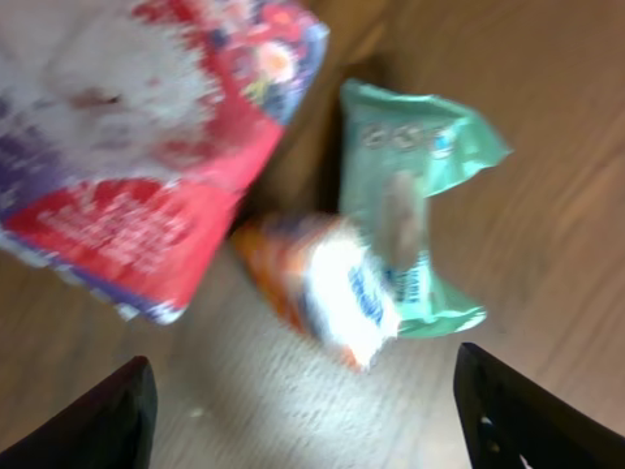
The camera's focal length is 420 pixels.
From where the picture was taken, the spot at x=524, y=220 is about 10.8 in away.
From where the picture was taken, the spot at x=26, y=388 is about 7.1 in away.
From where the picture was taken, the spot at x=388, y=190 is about 6.9 in away.
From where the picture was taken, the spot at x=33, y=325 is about 7.0 in away.
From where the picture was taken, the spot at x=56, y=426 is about 2.5 in away.
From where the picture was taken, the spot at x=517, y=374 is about 3.1 in away.
